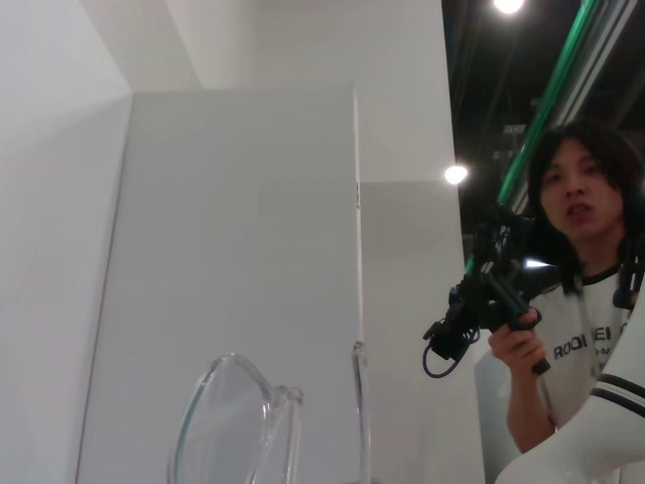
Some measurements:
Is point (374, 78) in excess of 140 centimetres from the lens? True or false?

True

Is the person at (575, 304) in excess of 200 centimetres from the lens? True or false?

False

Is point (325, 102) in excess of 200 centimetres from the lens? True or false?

False

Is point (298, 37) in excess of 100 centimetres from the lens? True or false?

True

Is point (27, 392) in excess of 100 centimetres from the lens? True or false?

False

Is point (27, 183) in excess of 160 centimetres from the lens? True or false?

False

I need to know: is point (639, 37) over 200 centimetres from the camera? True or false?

True

